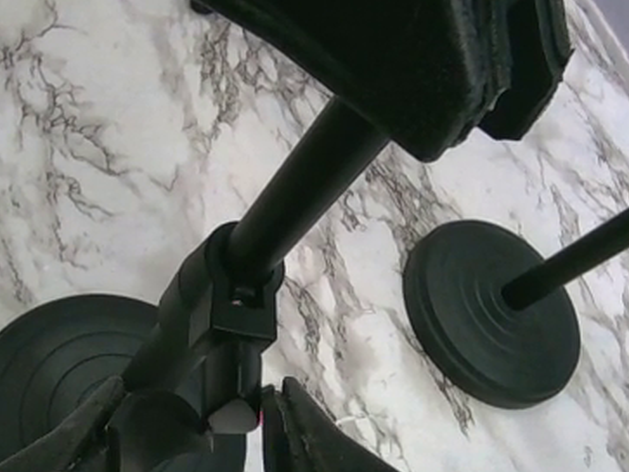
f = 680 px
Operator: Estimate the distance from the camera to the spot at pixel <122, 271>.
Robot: 29.9 centimetres
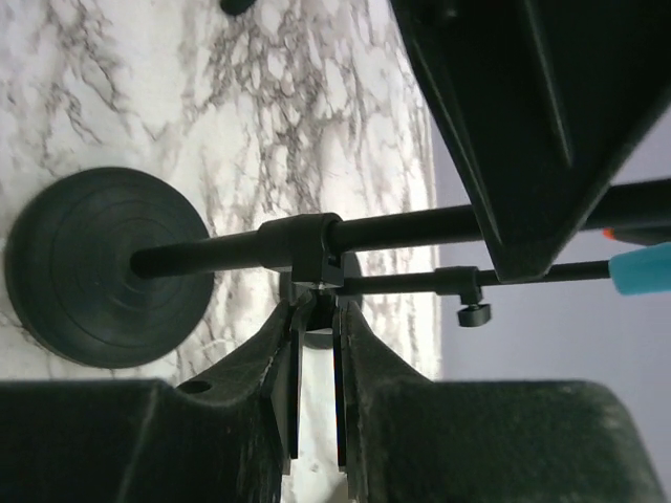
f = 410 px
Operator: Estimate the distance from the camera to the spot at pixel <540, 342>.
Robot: 56.2 centimetres
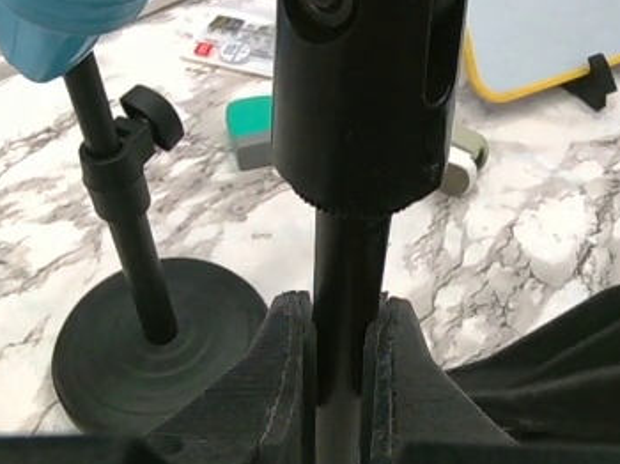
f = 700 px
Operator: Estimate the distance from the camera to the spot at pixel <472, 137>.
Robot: 44.8 centimetres
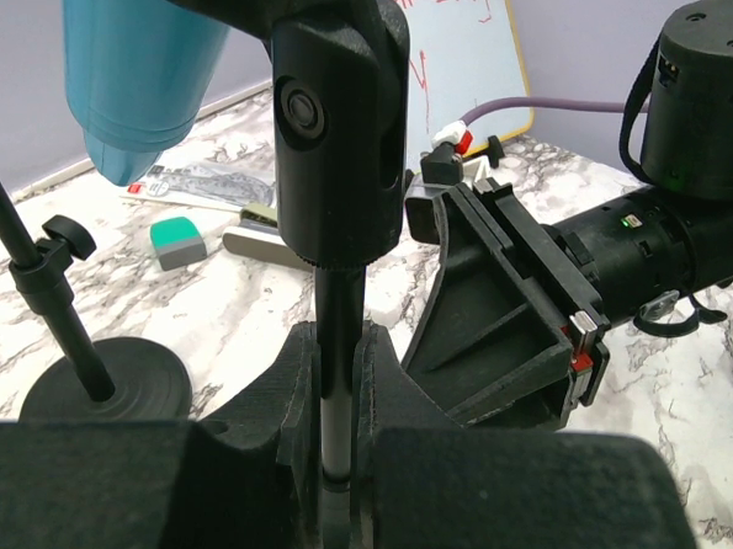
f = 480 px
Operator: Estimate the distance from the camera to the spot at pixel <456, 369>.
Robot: 18.4 centimetres
